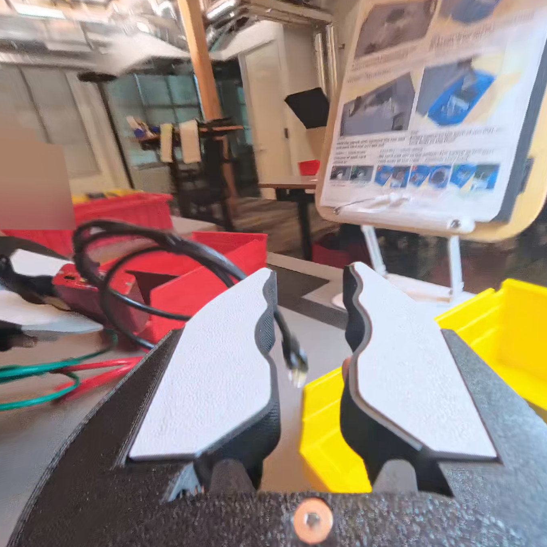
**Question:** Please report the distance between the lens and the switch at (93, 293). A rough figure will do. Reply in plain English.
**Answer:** The range from the camera to the switch at (93, 293) is 1 foot.

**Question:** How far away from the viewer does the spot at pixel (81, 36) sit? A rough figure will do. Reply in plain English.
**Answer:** In this image, the depth of the spot at pixel (81, 36) is roughly 18 feet.

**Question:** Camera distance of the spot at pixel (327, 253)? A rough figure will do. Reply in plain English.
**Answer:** Seen from the camera, the spot at pixel (327, 253) lies at a depth of 8 feet.

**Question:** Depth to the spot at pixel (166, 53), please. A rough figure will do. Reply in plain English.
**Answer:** The spot at pixel (166, 53) has a depth from the camera of 18 feet.

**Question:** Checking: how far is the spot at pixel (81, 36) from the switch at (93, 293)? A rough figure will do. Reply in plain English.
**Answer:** The Euclidean distance from the spot at pixel (81, 36) to the switch at (93, 293) measures 22 feet.

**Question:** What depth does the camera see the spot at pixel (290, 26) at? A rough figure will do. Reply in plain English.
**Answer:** The camera depth at the spot at pixel (290, 26) is 16 feet.

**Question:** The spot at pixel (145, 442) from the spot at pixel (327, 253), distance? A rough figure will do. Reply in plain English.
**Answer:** Measured in 3D, the distance from the spot at pixel (145, 442) to the spot at pixel (327, 253) is 8 feet.

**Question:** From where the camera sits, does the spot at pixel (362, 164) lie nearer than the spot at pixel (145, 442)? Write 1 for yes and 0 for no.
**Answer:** 0

